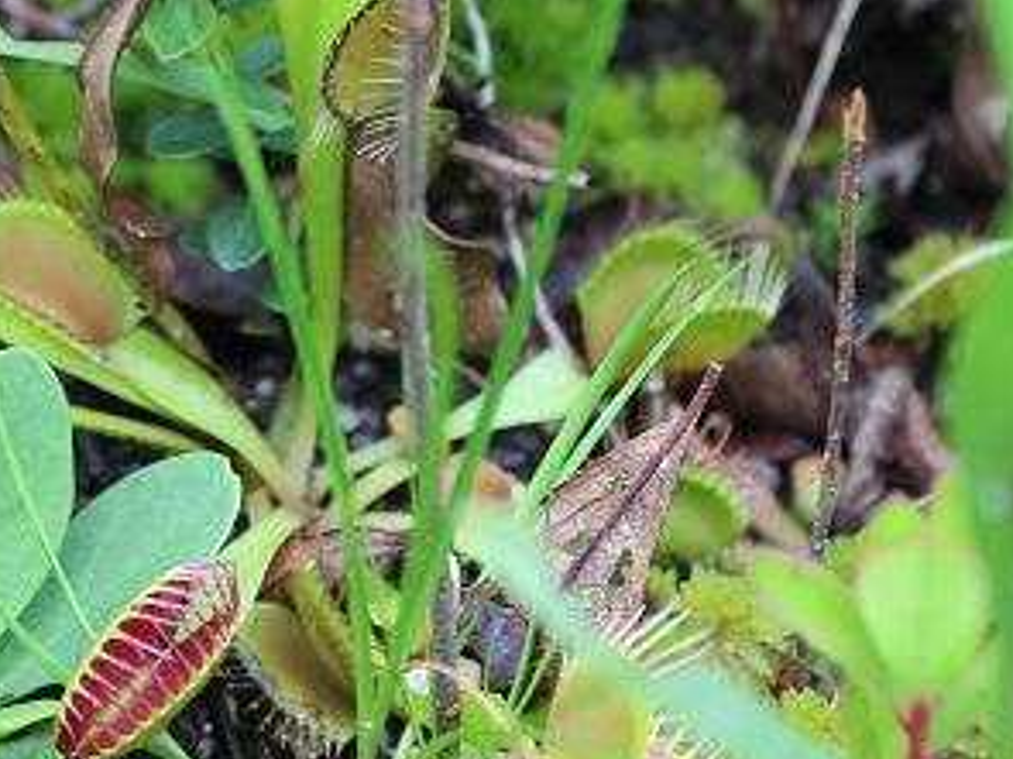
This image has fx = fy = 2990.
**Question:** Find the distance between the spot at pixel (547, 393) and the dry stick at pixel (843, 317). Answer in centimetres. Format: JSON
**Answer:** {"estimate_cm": 5.7}

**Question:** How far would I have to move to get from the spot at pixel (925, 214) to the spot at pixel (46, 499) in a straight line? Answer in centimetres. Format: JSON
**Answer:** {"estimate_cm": 16.6}

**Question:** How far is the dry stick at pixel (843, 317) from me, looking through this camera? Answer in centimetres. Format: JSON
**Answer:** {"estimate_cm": 29.5}

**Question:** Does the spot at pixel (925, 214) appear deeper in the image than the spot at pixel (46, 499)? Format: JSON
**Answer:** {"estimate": true}

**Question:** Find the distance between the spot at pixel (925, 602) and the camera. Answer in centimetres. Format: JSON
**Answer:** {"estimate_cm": 23.2}

